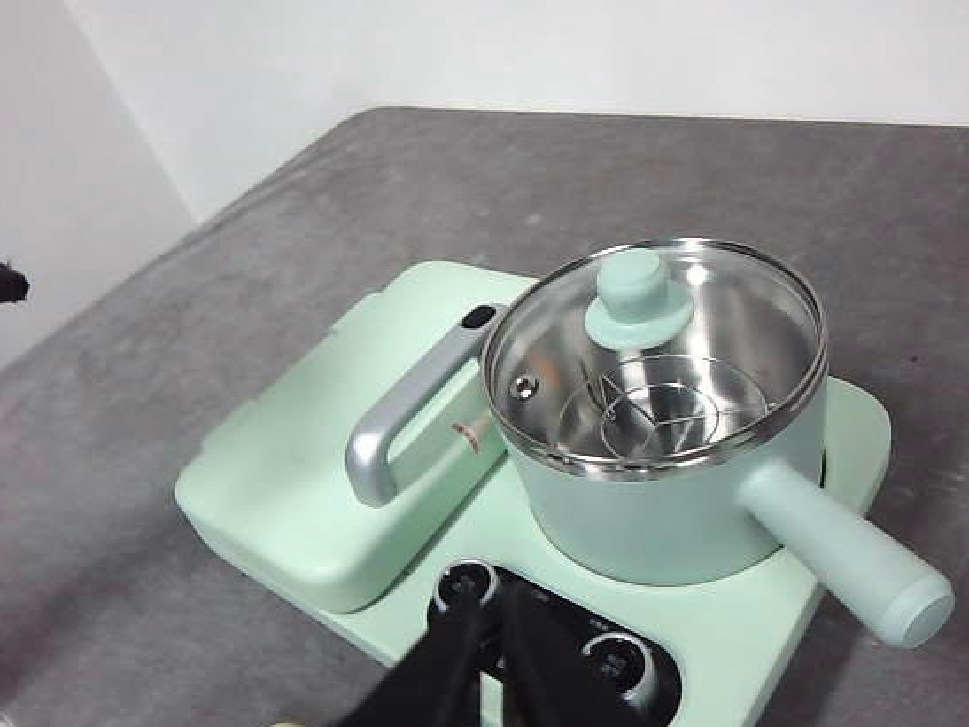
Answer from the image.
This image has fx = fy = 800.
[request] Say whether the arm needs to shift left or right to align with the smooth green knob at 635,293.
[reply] Right.
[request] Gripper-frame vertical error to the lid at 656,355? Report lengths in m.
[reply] Down by 0.030m.
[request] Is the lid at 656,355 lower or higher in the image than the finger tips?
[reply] Higher.
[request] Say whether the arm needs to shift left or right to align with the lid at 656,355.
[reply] Right.
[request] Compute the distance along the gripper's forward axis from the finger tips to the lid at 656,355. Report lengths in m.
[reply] About 0.242m.
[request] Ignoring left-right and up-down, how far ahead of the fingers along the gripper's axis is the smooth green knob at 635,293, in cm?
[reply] About 22.5cm.
